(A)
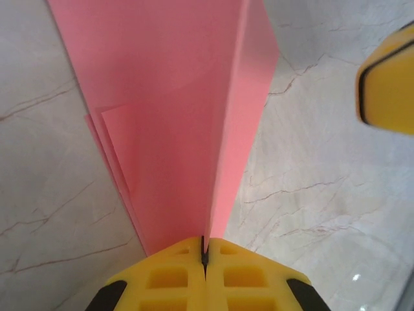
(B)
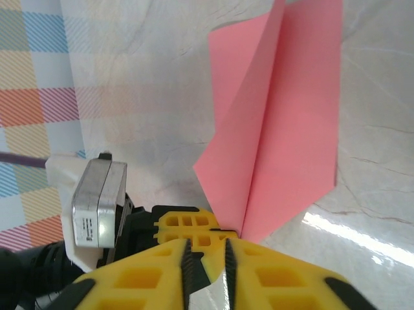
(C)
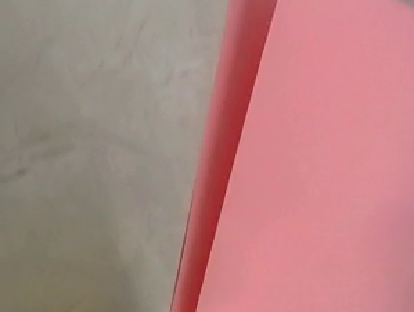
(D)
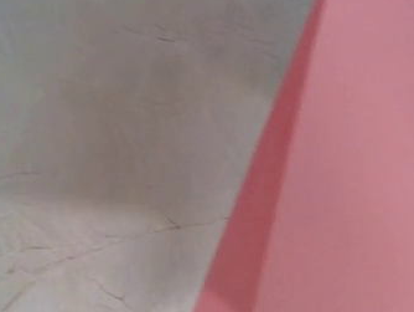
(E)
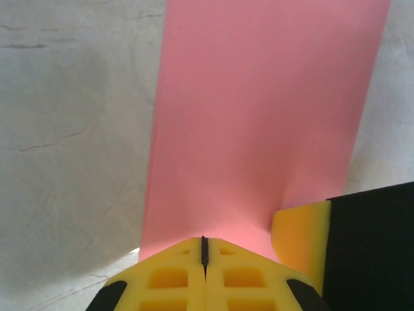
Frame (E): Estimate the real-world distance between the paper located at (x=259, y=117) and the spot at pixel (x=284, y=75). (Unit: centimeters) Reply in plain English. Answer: The distance of the paper located at (x=259, y=117) from the spot at pixel (x=284, y=75) is about 2.2 centimeters.
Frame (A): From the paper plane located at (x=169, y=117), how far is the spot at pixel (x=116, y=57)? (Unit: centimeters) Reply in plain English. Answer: A straight line from the paper plane located at (x=169, y=117) to the spot at pixel (x=116, y=57) would be 2.6 centimeters long.
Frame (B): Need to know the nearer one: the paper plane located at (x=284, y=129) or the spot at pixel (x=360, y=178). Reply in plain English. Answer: Out of the paper plane located at (x=284, y=129) and the spot at pixel (x=360, y=178), closest to the camera is the spot at pixel (x=360, y=178).
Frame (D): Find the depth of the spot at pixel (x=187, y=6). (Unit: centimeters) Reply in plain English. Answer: The range from the camera to the spot at pixel (x=187, y=6) is 21.4 centimeters.
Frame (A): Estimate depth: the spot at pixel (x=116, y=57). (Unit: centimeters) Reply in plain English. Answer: The spot at pixel (x=116, y=57) sits 8.2 centimeters from the camera.
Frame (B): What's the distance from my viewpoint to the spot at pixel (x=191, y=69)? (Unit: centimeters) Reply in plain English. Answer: The camera depth at the spot at pixel (x=191, y=69) is 21.9 centimeters.
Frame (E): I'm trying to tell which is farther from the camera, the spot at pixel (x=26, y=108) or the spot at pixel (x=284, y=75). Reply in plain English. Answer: Looking at the spot at pixel (x=26, y=108) and the spot at pixel (x=284, y=75), the one further back is the spot at pixel (x=284, y=75).
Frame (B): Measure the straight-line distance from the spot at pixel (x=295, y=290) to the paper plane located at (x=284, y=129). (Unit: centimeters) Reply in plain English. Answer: As the crow flies, the spot at pixel (x=295, y=290) to the paper plane located at (x=284, y=129) is 11.1 centimeters.
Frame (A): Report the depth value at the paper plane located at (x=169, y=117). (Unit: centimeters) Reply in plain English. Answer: The distance from the camera to the paper plane located at (x=169, y=117) is 9.4 centimeters.
